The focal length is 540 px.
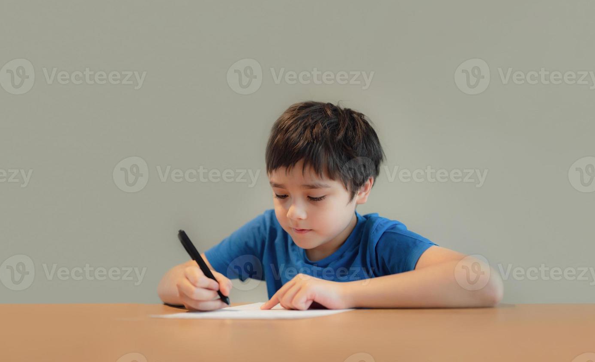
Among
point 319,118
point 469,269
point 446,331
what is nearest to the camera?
point 446,331

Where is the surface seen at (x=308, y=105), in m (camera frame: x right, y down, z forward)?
(0.03, -0.18, 1.28)

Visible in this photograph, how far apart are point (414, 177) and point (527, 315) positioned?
2.84 ft

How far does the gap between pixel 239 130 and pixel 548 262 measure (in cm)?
101

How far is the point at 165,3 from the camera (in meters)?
1.68

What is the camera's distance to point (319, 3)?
1652mm

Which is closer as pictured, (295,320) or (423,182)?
(295,320)

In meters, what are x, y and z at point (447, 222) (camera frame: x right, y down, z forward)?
(0.45, 0.13, 1.64)

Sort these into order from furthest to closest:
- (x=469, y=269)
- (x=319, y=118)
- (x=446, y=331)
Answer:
(x=319, y=118), (x=469, y=269), (x=446, y=331)

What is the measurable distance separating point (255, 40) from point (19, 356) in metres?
1.29

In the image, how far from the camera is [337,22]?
5.43 ft

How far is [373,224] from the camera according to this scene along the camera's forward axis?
121cm

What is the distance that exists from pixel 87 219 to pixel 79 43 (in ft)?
1.77

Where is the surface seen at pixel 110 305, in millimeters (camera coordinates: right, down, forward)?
(-362, 241, 1049)

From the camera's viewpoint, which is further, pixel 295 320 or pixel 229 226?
pixel 229 226

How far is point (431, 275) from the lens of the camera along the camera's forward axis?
934mm

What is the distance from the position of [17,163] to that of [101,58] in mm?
412

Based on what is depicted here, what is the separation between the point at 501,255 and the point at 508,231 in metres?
0.07

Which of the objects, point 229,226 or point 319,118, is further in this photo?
point 229,226

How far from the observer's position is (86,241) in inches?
65.5

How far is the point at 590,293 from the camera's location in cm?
166

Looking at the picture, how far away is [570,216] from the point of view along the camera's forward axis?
1597mm

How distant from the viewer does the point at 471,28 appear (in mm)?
1619
